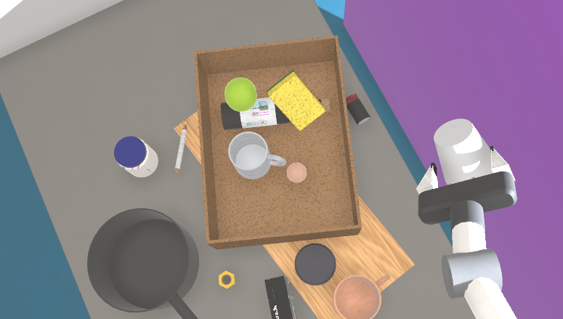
Find the distance between pixel (496, 101) and the sponge at (296, 100). Answer in meters. -> 0.43 m.
What is the depth value of the mug at (358, 298) (meters)? -> 1.25 m.
So is the jar at (136, 156) further from the camera than 3 m, would you say? -> No.
Is the pot at (144, 264) nearer the camera than pixel (65, 292), or is it the reverse? -> The pot at (144, 264).
Distance of the pot at (144, 264) relative to pixel (185, 285) (meters)? -> 0.13 m.
What's the camera depth reading for pixel (69, 16) (meters)? -> 1.40 m.
In this picture, how far from the camera is pixel (183, 311) (meters)? -> 1.15 m.
